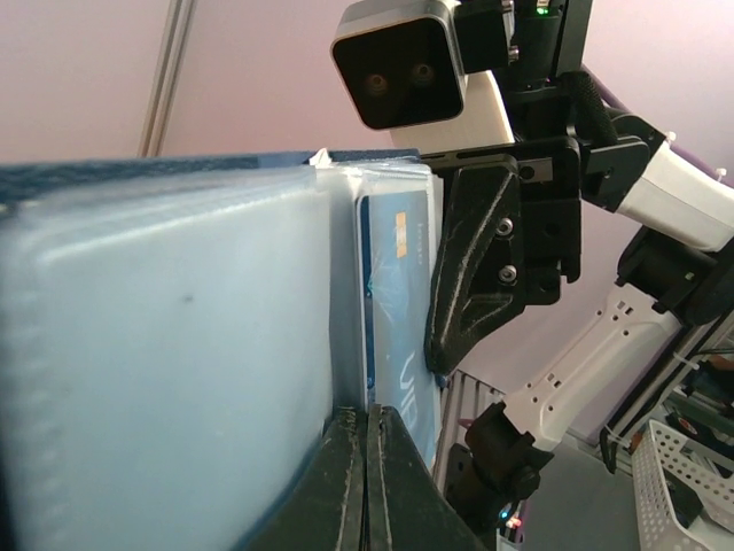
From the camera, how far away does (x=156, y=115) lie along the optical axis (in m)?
0.832

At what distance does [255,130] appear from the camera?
80.7 centimetres

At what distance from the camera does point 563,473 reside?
2.311ft

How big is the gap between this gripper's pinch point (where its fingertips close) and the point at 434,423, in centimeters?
5.7

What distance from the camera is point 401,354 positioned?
113 millimetres

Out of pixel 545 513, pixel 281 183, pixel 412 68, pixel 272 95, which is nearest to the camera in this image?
pixel 281 183

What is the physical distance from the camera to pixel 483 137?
0.188 meters

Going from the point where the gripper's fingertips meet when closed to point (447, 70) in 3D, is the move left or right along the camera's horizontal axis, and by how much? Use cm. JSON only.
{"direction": "right", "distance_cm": 2.9}

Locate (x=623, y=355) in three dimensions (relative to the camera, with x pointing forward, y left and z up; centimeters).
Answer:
(44.5, -26.0, -8.3)

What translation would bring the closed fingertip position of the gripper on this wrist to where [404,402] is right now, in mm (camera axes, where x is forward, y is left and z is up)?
(20, -10, 0)

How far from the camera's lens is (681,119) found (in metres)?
0.631

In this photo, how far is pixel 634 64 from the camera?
0.626 meters

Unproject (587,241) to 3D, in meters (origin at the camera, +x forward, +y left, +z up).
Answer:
(0.714, -0.359, 0.049)

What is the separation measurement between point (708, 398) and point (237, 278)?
1.439 meters

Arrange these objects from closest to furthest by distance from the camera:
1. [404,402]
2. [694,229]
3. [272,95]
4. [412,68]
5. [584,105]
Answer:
[404,402] → [412,68] → [584,105] → [694,229] → [272,95]

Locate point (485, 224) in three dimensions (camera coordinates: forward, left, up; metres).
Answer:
(0.156, -0.042, 0.017)

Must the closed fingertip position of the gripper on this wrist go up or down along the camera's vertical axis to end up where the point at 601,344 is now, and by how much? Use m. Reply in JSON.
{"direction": "down", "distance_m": 0.040}

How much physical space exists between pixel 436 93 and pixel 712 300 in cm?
38.9

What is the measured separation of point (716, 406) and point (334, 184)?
1415 mm

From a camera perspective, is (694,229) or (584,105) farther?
(694,229)

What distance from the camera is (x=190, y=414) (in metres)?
0.057

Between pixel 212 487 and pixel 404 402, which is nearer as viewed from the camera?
pixel 212 487

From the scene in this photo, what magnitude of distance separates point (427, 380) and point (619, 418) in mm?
805

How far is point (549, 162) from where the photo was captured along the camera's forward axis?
7.01 inches

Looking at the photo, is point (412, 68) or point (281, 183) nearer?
point (281, 183)

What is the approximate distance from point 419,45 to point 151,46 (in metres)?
0.790

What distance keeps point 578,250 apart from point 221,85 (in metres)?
0.771
